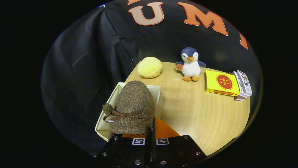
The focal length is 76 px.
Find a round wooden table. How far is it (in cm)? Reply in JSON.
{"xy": [198, 116], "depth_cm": 30.2}
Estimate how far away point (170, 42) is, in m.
0.53
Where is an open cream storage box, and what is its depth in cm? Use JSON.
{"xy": [158, 91], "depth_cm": 26.0}
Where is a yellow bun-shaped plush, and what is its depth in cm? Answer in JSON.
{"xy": [149, 67], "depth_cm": 44.4}
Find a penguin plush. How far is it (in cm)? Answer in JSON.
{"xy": [190, 64], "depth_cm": 37.8}
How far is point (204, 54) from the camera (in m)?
0.46
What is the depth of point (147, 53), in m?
0.78
